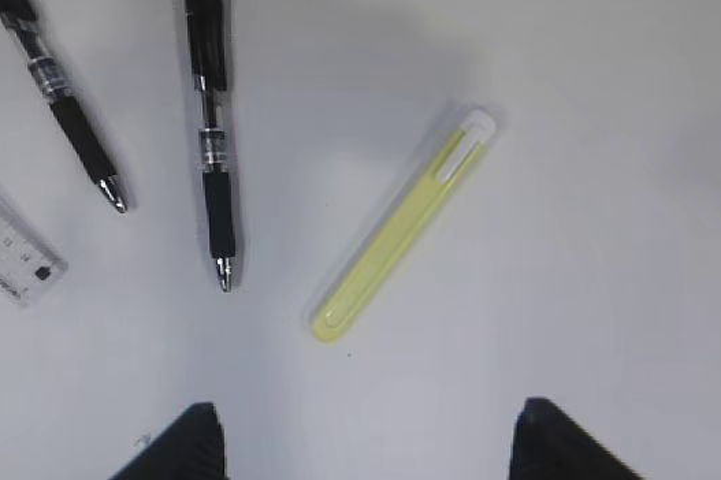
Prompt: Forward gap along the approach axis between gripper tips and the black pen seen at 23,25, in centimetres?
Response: Something like 21.6 centimetres.

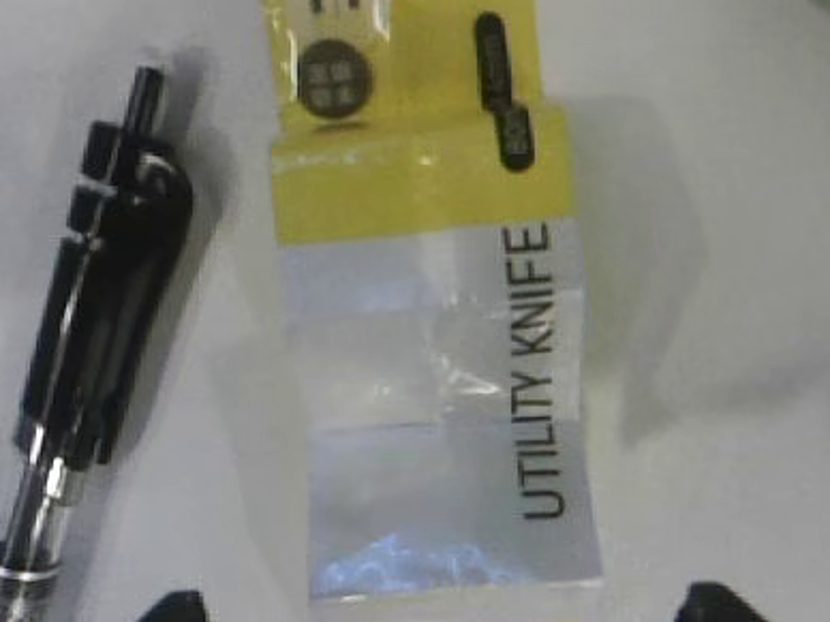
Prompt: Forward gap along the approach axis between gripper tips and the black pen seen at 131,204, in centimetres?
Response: Something like 4.5 centimetres.

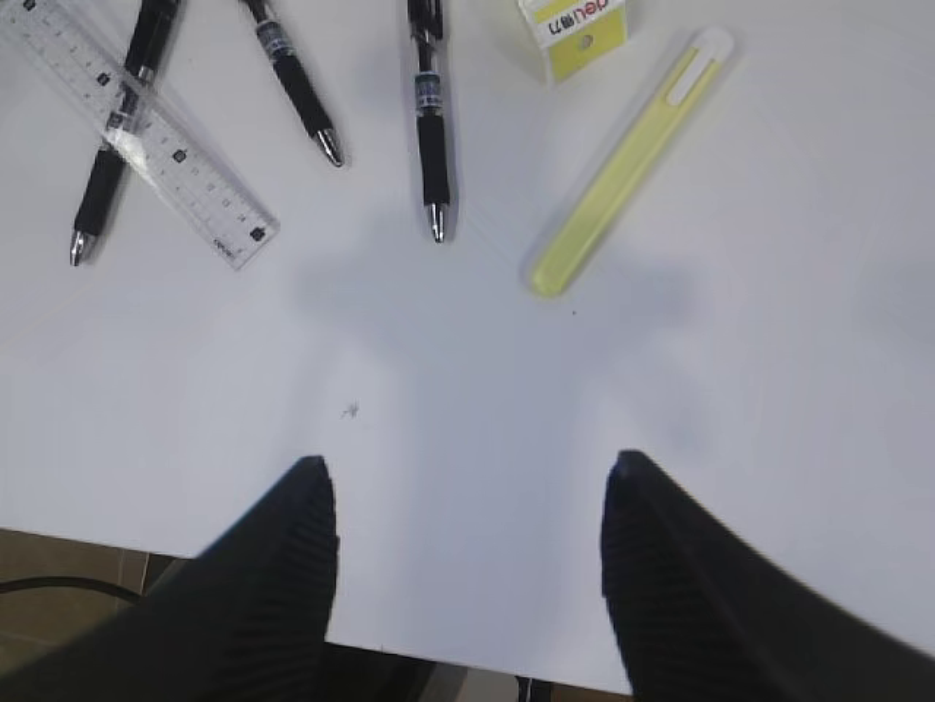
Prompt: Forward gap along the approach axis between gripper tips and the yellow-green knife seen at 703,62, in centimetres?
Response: Something like 20.4 centimetres.

